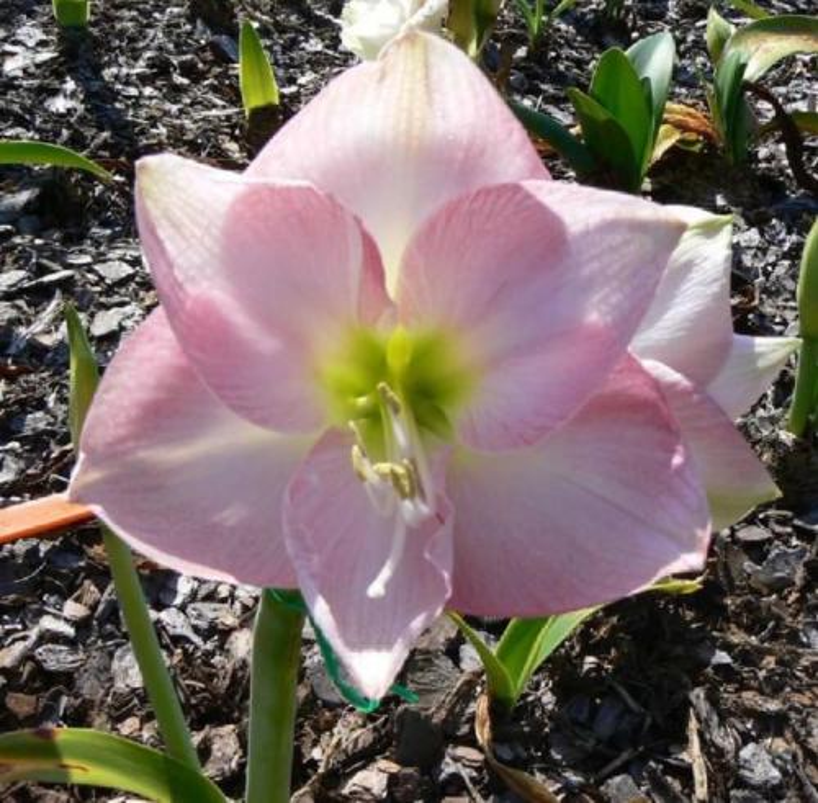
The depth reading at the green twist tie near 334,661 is 20.0 inches.
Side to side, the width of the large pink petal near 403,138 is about 2.6 inches.
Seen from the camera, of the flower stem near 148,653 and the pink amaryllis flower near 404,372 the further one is the flower stem.
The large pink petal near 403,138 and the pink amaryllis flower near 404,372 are 2.5 inches apart.
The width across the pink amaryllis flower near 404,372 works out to 5.8 inches.
